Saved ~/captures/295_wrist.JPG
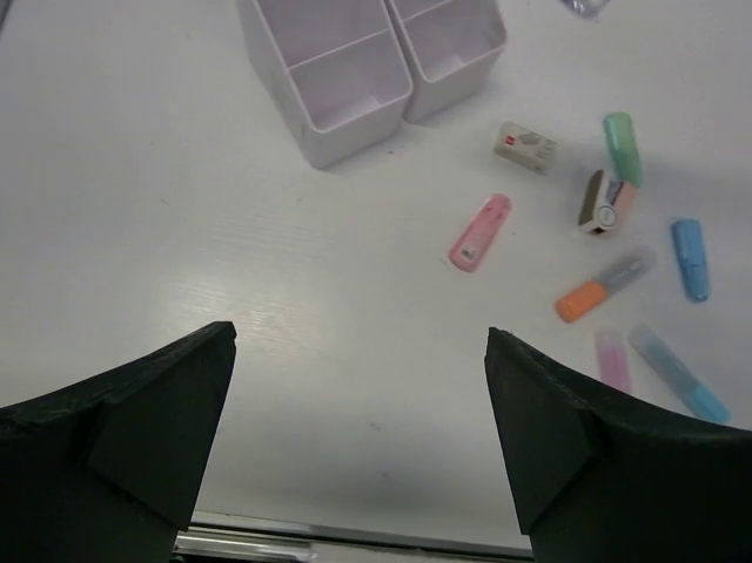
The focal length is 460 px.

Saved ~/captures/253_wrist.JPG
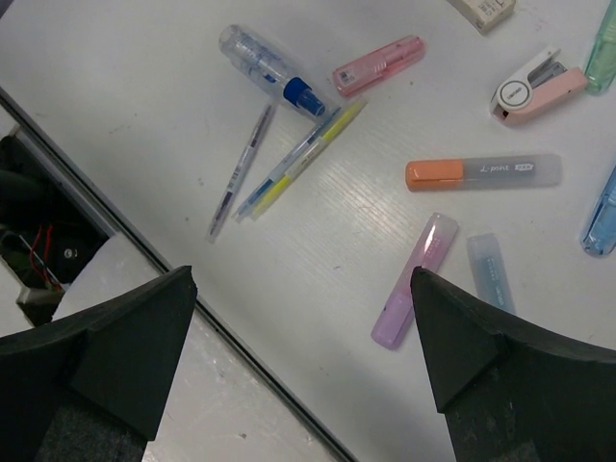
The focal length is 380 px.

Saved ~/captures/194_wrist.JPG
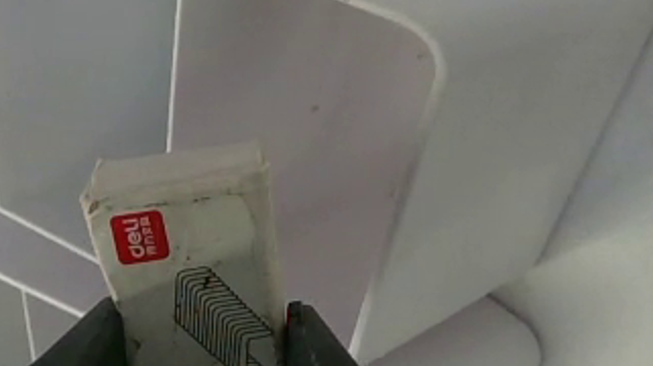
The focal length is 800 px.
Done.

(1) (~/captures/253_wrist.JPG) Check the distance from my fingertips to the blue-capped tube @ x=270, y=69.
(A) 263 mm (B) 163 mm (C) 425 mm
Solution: A
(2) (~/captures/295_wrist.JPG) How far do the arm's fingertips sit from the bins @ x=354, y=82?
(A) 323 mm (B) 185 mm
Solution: A
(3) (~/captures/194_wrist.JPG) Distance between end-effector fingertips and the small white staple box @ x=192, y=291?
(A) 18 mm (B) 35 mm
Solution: A
